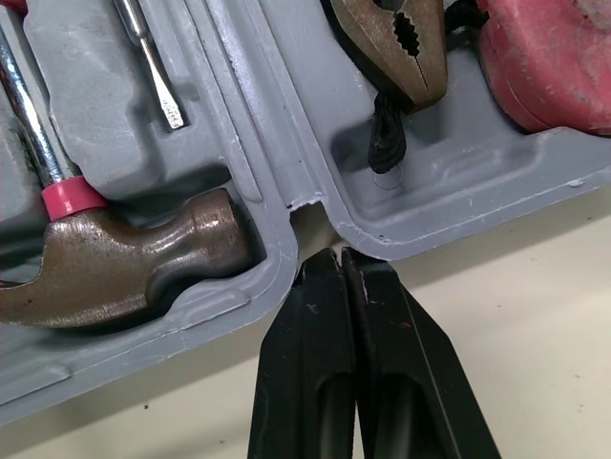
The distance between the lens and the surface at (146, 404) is 4.0 in.
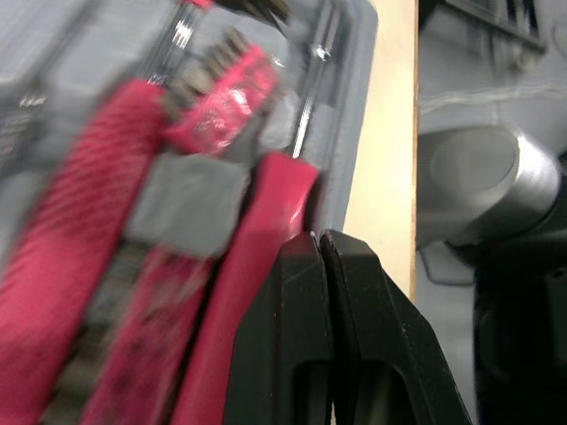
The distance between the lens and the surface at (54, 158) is 4.5 in.
